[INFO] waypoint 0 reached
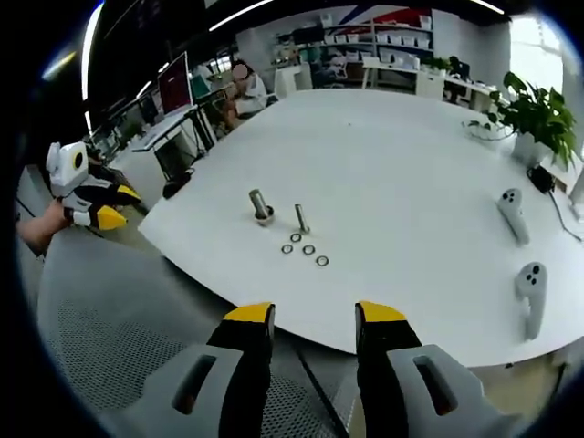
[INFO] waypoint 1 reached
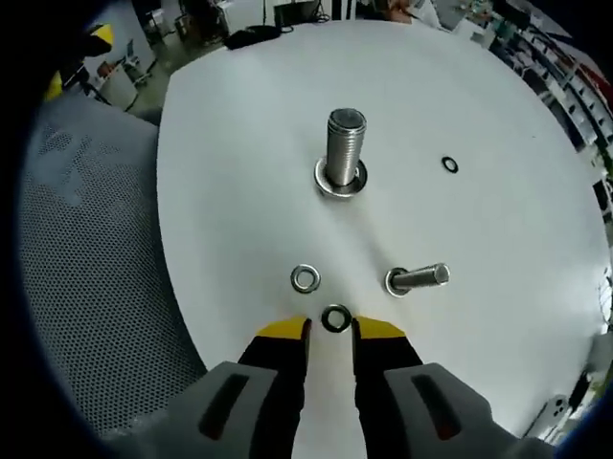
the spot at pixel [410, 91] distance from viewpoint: 196 millimetres.
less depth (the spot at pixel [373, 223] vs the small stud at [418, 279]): The small stud at [418, 279].
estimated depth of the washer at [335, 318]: 126 millimetres.
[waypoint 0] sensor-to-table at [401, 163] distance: 395 millimetres.
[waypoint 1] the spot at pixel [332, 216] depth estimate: 147 millimetres.
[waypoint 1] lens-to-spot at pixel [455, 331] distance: 119 millimetres.
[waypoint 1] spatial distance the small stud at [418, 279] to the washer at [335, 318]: 64 millimetres.
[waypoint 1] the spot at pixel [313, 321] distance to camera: 126 millimetres.
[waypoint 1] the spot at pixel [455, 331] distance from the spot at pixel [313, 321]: 113 millimetres.
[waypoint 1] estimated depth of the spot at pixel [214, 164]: 164 millimetres.
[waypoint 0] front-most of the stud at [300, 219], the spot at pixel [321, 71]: The stud at [300, 219].
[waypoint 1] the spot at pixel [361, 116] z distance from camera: 90 millimetres.
